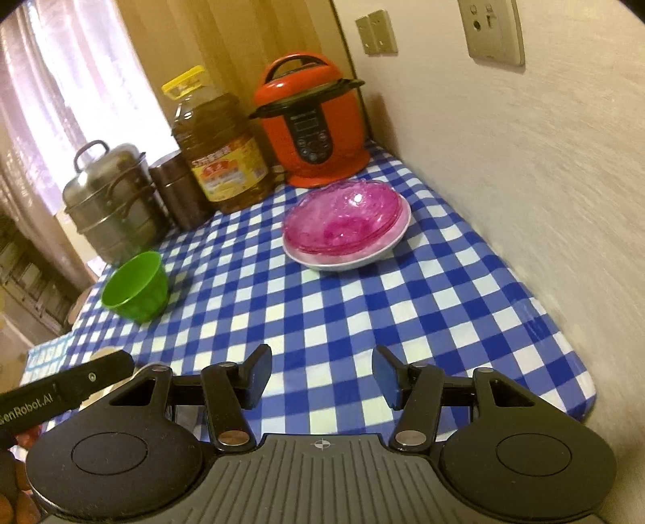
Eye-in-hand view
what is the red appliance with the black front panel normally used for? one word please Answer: cooking
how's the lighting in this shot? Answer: bright daylight, with the window area washed out
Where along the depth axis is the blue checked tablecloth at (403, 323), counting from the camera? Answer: About 0.34 m
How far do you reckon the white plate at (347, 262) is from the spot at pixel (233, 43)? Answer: About 0.64 m
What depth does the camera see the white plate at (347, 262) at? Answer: About 0.39 m
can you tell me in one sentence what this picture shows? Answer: a black gripper faces a table with a blue and white checked cloth, holding a pink glass dish on a white plate, a green bowl, a bottle of yellowish-brown liquid, a red cooker and some metal pots.
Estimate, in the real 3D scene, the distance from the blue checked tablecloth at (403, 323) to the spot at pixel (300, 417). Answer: About 0.16 m
